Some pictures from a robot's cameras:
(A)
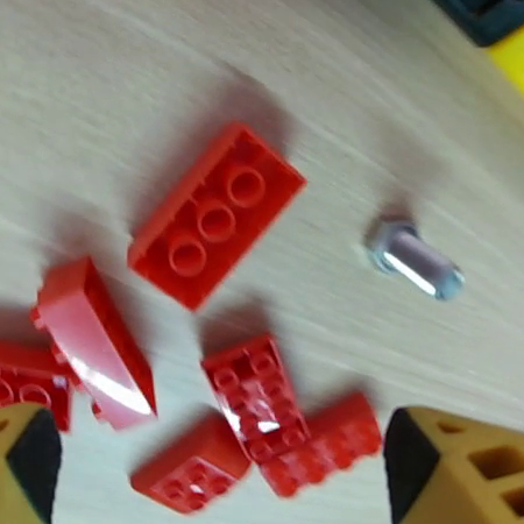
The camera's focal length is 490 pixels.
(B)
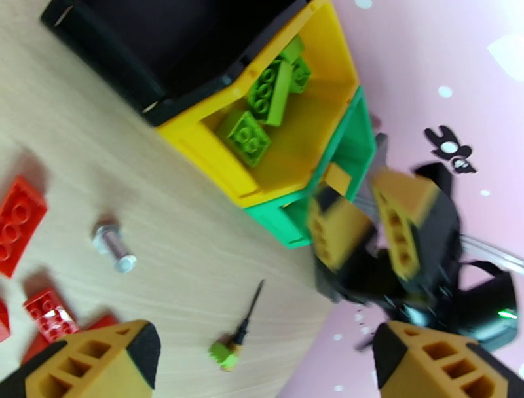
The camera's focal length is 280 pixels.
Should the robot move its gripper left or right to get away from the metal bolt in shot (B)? Right.
